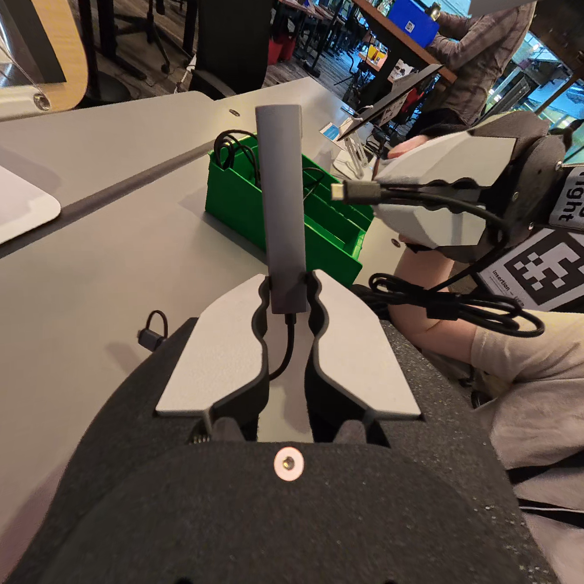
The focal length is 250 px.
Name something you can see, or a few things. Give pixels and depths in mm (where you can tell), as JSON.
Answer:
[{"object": "grey table", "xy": [104, 262], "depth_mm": 301}, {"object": "usb-c cable", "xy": [357, 191]}, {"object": "green bin", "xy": [319, 221], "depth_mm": 569}, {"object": "hub", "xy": [282, 202], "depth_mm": 126}]

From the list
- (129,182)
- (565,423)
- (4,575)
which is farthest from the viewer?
(129,182)

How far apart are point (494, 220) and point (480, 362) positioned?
32.7 cm

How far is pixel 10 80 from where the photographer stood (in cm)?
19.5

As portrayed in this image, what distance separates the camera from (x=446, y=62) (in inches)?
56.70

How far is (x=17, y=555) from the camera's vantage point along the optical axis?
16.6 cm

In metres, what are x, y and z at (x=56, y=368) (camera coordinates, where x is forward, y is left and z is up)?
(0.226, 0.218, -0.070)

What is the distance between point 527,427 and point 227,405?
1.535ft

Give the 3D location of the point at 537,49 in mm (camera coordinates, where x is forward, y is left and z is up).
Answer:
(4003, -4003, 3963)

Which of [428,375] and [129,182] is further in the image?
[129,182]

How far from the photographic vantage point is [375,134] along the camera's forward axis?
4.681 feet

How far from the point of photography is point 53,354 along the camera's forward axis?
231 mm

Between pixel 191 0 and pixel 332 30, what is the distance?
4.333 metres

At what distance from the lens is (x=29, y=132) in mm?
352

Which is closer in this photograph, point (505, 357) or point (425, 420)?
point (425, 420)

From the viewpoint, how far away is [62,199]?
1.052 ft

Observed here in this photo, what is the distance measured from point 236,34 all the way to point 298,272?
59.23 inches

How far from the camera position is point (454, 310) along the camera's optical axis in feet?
0.671
